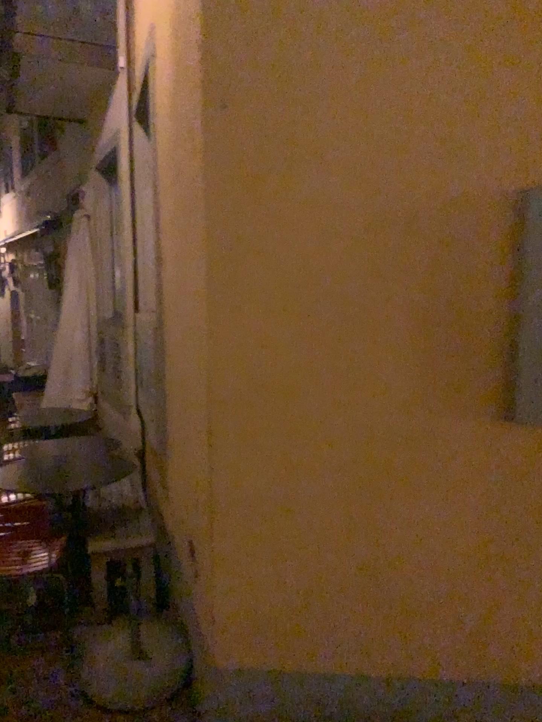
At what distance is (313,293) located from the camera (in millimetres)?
1887

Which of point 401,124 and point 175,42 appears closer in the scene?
point 401,124

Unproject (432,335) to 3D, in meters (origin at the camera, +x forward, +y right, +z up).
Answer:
(1.87, 0.51, 0.05)

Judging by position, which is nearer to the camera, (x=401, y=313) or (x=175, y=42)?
(x=401, y=313)

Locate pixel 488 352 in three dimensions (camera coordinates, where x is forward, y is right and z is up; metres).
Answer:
(1.86, 0.68, 0.00)

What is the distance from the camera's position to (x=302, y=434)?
1948mm

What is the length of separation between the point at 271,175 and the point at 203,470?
3.32ft

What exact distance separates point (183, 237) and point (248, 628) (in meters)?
1.67

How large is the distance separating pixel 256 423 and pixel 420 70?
1.19 m

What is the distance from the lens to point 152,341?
3.28 m

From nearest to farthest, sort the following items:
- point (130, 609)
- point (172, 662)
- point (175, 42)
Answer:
point (172, 662) → point (175, 42) → point (130, 609)

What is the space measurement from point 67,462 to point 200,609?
161cm

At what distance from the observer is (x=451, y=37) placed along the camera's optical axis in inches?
68.9

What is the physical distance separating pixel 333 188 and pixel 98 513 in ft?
8.46

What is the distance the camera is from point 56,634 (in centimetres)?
300

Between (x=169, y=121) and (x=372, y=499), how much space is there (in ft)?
6.62

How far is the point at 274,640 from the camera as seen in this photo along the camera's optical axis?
2051 millimetres

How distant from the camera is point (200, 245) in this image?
1920 mm

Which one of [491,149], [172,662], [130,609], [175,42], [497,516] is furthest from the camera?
[130,609]

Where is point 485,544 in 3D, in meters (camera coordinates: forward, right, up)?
(1.94, 0.70, -0.62)

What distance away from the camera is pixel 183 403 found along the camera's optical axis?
2.88m

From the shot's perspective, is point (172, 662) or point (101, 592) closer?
point (172, 662)

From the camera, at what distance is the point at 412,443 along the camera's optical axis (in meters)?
1.92
